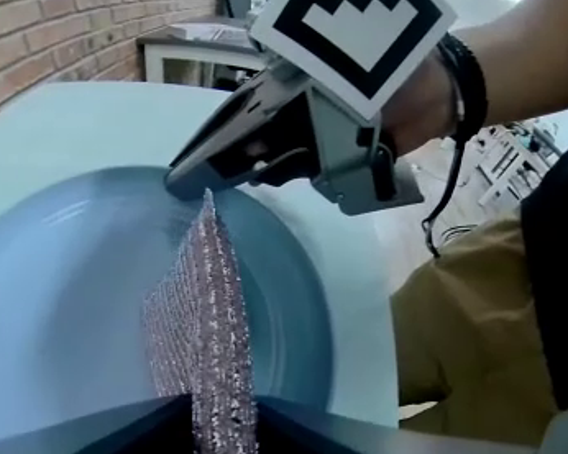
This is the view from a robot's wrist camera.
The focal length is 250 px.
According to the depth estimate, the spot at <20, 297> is 10 centimetres from the camera.
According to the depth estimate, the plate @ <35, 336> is 9 centimetres from the camera.
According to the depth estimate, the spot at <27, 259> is 12 centimetres from the camera.
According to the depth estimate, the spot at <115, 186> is 17 centimetres from the camera.
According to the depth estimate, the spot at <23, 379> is 7 centimetres from the camera.
